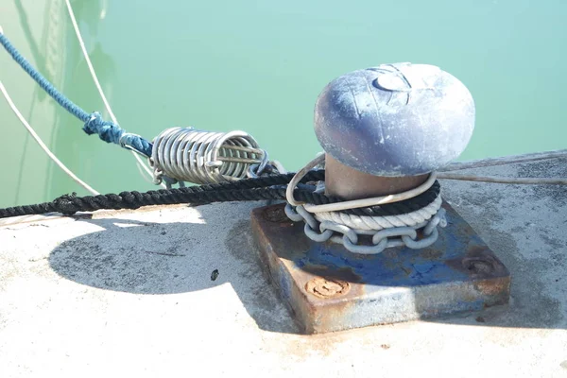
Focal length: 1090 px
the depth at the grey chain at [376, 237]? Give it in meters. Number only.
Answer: 2.00
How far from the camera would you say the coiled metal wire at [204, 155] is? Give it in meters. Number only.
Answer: 2.40
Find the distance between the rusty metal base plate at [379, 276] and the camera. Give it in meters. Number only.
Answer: 1.96
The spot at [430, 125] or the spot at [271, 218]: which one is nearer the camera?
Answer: spot at [430, 125]
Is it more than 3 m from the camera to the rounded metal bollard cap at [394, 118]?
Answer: No
